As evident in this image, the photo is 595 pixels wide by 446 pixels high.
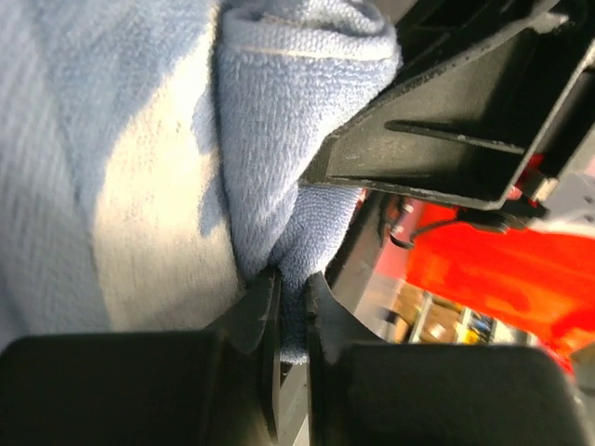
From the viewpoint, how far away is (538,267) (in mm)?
666

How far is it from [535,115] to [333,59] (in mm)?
72

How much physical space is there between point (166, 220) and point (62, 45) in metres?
0.052

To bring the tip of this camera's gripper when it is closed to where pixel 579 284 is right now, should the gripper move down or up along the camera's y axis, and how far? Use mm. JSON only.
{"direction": "down", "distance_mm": 85}

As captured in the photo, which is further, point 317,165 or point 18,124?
point 317,165

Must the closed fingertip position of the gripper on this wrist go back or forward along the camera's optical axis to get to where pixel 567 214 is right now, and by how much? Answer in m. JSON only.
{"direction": "forward", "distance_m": 0.208}

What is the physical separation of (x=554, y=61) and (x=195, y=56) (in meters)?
0.109

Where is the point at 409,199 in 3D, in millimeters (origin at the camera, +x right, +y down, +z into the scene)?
(149, -36, 487)

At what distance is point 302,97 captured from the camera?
0.105 m

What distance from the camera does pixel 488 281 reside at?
746 mm

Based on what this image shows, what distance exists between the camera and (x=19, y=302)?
0.079m

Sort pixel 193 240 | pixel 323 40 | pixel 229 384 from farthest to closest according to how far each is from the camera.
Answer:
pixel 193 240
pixel 323 40
pixel 229 384

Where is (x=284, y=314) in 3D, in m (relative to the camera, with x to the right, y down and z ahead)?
(-0.005, 0.035, 0.143)

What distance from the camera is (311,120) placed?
10.9 centimetres

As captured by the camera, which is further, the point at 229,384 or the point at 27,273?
the point at 27,273

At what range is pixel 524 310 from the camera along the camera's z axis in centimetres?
74.0

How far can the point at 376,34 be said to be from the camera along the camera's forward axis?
0.360ft

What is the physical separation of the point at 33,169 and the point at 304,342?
108 millimetres

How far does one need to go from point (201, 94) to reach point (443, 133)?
8.0 cm

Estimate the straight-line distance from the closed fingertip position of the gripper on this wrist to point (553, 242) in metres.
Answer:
0.662

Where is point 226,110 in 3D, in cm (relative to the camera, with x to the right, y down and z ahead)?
(-2.2, -3.5, 11.0)

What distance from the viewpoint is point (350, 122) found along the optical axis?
118mm

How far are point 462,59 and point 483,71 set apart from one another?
0.64 inches

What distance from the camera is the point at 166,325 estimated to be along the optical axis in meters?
0.122

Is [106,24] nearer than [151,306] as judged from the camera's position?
Yes

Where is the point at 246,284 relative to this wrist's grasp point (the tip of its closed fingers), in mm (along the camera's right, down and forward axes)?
(-20, 6, 7)

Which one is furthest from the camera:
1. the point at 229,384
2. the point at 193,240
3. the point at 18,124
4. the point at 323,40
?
the point at 193,240
